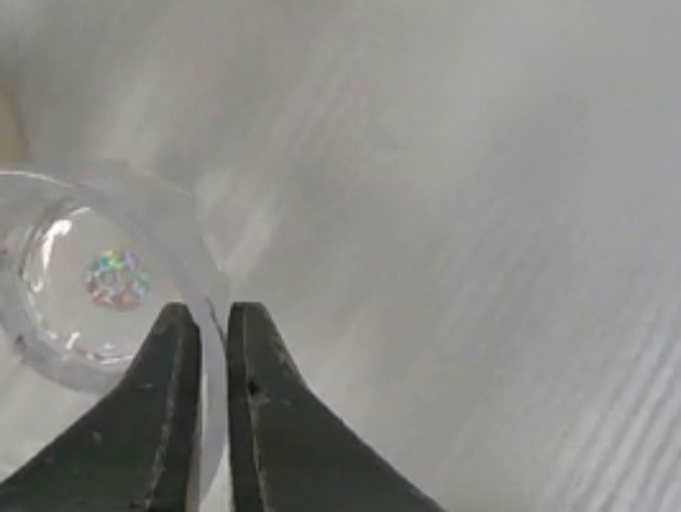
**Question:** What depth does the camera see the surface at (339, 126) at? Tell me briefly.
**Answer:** Roughly 25 cm.

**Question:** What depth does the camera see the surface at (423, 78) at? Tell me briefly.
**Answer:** Roughly 24 cm.

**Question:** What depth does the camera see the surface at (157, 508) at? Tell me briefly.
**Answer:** Roughly 8 cm.

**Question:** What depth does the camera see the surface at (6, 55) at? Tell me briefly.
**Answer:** Roughly 26 cm.

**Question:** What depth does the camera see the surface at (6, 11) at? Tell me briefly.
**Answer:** Roughly 25 cm.

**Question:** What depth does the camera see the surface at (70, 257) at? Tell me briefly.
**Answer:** Roughly 19 cm.

